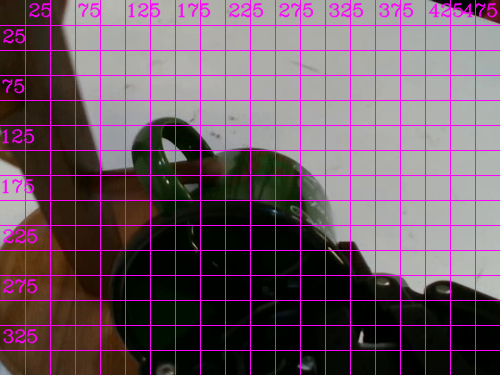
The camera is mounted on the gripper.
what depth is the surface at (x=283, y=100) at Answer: 43.7 centimetres
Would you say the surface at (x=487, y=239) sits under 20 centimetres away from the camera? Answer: Nope
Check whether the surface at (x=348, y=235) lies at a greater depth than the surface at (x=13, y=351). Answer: Yep
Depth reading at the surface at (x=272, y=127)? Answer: 41.9 centimetres
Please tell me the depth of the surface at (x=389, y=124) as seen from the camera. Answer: 43.1 centimetres
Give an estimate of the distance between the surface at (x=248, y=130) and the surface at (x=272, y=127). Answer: 2.1 centimetres
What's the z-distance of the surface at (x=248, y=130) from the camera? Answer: 41.4 centimetres
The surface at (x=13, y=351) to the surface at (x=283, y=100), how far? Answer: 29.1 centimetres
